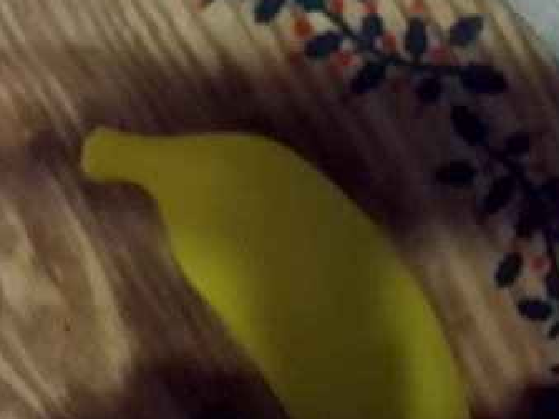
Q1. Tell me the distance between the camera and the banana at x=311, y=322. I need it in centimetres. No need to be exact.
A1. 13

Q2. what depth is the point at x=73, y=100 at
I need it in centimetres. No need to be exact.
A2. 15

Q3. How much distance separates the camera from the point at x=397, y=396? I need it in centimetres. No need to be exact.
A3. 13

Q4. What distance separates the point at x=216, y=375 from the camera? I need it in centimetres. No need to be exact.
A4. 16

